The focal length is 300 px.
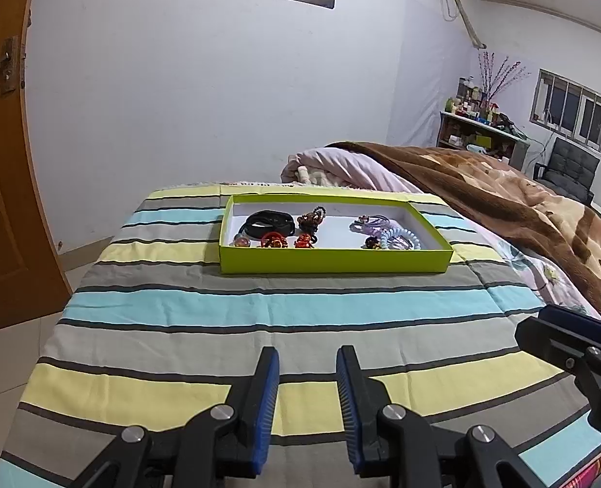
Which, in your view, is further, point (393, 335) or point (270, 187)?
point (270, 187)

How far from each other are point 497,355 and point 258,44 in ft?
4.78

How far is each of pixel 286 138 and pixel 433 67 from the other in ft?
4.65

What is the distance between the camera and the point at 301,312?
273 mm

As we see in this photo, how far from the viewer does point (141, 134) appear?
1.08 m

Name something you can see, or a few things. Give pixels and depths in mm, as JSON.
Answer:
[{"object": "jewelry tray", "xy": [335, 265], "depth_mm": 322}]

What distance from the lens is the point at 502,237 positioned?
0.60 metres

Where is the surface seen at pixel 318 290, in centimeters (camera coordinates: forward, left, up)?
(30.3, -1.9, -4.8)

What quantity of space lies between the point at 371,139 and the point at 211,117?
108.1 cm

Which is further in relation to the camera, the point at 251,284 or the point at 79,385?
the point at 251,284

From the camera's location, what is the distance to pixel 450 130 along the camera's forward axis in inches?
87.50

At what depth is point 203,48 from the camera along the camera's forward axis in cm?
104.0

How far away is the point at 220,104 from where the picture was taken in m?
1.23

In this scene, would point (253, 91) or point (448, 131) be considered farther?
point (448, 131)

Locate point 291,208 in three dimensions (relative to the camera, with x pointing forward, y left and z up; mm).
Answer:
(443, 14, 54)

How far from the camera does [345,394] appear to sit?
9.0cm

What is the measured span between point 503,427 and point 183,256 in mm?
371

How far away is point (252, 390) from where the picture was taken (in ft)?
0.28
